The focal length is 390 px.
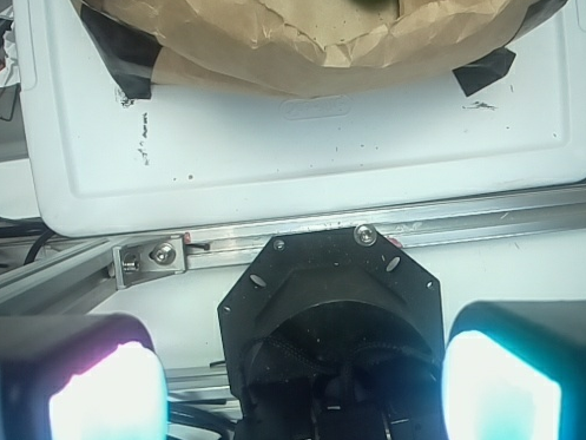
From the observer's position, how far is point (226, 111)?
27.1 centimetres

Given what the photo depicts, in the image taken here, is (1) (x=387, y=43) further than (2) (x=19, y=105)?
No

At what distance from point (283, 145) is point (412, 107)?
0.094 meters

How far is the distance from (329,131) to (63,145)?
19.2cm

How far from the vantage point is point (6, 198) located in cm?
29.8

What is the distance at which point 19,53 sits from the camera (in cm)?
26.2

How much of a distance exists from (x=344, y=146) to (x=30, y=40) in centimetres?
23.9

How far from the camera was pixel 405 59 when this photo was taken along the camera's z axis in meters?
0.146

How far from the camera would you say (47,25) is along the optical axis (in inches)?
10.23

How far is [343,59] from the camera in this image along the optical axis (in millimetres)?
139

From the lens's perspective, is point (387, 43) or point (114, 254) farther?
point (114, 254)

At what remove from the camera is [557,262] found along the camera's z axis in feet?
0.936

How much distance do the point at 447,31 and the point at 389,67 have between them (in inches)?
0.98

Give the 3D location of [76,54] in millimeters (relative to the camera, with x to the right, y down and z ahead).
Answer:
(-156, -118, 265)

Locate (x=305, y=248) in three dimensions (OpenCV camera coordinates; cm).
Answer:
(0.9, 2.0, 27.2)

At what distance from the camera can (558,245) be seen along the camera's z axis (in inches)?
11.18

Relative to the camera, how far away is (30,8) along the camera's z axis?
10.10 inches

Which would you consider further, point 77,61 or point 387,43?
point 77,61

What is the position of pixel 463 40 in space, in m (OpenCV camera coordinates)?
(0.068, -0.070, 0.148)

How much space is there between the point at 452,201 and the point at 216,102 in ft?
0.597

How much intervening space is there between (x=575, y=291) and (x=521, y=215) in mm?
77
